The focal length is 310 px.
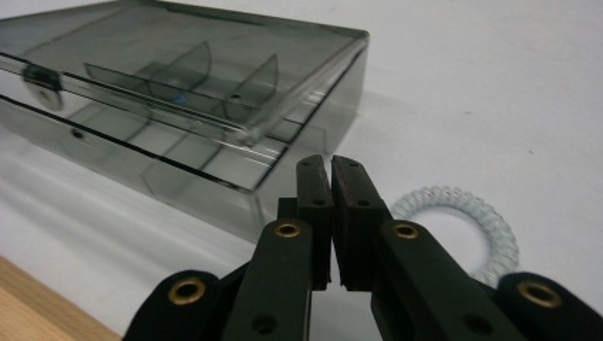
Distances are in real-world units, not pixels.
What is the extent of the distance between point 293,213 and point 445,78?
0.194 metres

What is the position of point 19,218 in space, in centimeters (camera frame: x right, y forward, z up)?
(-13.9, 15.1, -2.4)

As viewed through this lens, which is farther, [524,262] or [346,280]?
[524,262]

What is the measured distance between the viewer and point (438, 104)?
204 mm

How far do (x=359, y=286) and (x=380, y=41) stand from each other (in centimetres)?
24.7

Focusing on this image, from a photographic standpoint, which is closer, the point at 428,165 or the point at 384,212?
the point at 384,212

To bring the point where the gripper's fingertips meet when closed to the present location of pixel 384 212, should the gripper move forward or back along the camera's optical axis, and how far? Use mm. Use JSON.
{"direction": "back", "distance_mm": 39}

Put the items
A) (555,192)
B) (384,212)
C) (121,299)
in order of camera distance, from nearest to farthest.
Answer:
(384,212) → (121,299) → (555,192)

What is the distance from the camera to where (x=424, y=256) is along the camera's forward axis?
2.38 inches

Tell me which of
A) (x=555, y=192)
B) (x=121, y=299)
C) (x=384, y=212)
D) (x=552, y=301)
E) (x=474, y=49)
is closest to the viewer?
(x=552, y=301)

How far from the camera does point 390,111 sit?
0.200m

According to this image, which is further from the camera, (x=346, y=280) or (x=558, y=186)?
(x=558, y=186)

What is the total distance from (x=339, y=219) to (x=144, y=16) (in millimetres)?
220

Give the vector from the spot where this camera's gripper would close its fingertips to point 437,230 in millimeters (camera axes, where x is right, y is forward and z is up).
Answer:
(52, 25, -20)

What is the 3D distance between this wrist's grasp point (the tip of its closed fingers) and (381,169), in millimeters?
63

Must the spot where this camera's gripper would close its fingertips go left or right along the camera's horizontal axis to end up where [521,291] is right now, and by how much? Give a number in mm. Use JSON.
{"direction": "right", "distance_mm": 29}

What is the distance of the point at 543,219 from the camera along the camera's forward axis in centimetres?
13.9

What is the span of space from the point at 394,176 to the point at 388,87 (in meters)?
0.087

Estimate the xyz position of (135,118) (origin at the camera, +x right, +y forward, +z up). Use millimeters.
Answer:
(-109, 203, 34)

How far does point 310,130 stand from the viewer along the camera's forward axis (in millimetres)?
114

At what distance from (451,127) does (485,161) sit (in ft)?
0.101

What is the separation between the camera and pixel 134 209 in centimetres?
15.2

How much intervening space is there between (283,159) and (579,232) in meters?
0.136

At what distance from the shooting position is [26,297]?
124 mm

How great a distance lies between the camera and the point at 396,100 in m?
0.208

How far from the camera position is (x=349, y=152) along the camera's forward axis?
17.5 centimetres

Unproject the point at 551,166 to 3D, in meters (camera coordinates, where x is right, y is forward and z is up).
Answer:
(0.132, 0.162, 0.002)
